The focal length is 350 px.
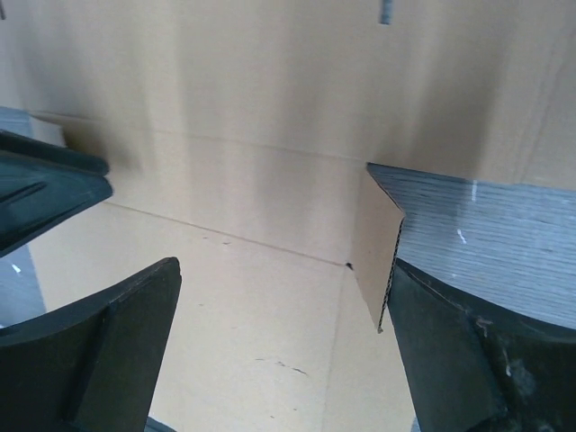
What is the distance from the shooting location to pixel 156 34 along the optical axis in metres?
0.20

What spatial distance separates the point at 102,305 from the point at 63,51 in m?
0.21

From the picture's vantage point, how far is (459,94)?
14.7cm

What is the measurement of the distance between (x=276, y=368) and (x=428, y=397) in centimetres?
17.1

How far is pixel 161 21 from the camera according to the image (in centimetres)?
19.1

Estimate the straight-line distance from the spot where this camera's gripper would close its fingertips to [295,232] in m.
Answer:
0.06

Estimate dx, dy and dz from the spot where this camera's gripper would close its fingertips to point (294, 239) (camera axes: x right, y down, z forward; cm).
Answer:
(0.9, -0.6, 5.9)

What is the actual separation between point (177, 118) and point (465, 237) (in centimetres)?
17.1

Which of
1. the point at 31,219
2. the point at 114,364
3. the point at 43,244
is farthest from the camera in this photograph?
the point at 43,244

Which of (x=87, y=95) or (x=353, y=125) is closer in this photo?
(x=353, y=125)

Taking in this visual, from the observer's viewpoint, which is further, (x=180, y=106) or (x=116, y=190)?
(x=116, y=190)

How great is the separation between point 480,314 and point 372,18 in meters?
0.13

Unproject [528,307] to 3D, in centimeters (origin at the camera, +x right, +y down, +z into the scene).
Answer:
(11.8, 4.2, 16.8)

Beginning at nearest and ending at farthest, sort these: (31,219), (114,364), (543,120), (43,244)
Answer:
(114,364)
(543,120)
(31,219)
(43,244)

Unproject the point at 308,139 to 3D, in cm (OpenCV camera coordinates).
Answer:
(1.3, -4.1, 18.2)

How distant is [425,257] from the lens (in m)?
0.18

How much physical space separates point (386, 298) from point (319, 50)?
0.376 feet

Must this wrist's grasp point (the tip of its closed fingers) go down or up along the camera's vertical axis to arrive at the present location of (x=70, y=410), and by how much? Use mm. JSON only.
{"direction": "down", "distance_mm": 23}

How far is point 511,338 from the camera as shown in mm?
65

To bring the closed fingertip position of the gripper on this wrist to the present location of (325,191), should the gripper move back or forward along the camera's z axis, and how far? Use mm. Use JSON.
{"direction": "forward", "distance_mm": 39}

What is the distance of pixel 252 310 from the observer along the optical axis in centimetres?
24.5

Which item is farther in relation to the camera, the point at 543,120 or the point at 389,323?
the point at 389,323

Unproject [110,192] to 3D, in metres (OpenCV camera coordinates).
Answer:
(-0.106, -0.017, 0.216)

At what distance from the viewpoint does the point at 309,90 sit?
0.564ft

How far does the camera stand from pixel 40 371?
66 millimetres

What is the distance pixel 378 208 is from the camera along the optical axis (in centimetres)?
16.0

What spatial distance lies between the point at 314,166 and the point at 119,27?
141 mm
